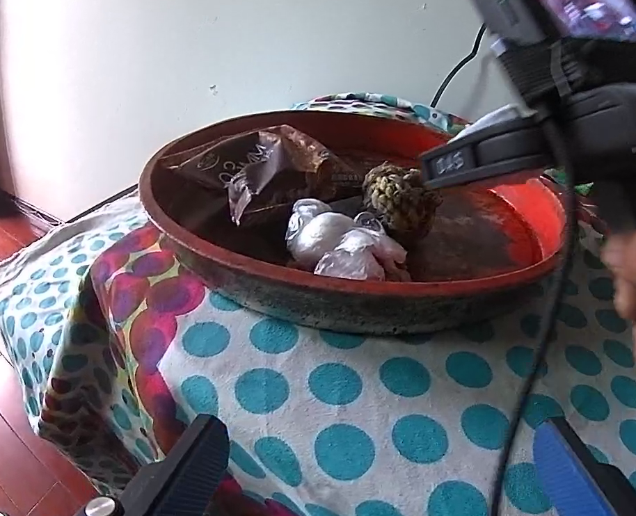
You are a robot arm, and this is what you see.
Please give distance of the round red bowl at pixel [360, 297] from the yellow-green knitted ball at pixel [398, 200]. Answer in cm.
9.8 centimeters
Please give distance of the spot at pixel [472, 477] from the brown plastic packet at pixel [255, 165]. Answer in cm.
22.4 centimeters
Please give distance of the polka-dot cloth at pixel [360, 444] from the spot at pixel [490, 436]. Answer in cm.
5.8 centimeters
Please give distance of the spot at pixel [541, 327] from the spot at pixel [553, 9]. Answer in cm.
17.3 centimeters
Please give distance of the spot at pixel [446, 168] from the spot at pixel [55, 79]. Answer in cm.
127.8 centimeters
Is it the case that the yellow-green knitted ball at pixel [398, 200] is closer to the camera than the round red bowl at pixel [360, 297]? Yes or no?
No
